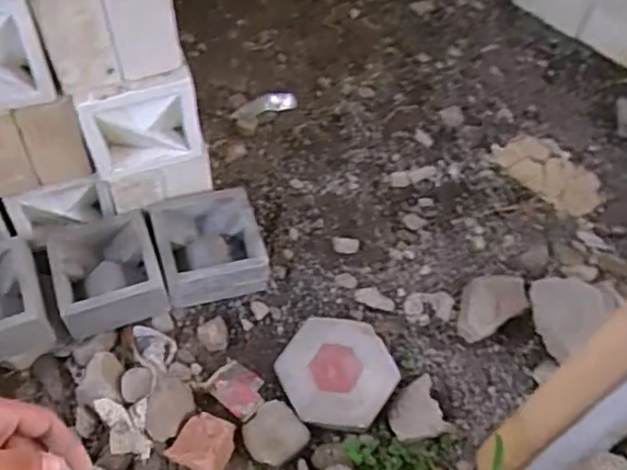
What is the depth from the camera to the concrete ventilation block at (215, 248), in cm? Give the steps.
Edge pixels: (196, 193), (224, 299)
Physical size across the line of sight ≈ 23.1 cm
Size in pixels = √((224 - 196)² + (299 - 193)²) = 110 px
Focal length ≈ 650 px
Distance from the camera = focal length × physical size / size in pixels = 650 × 23.1 / 110 = 136.5 cm
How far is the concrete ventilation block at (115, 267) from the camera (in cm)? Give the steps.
Edge pixels: (88, 223), (119, 328)
Physical size across the line of sight ≈ 22.6 cm
Size in pixels = √((119 - 88)² + (328 - 223)²) = 109 px
Distance from the camera = focal length × physical size / size in pixels = 650 × 22.6 / 109 = 134.8 cm
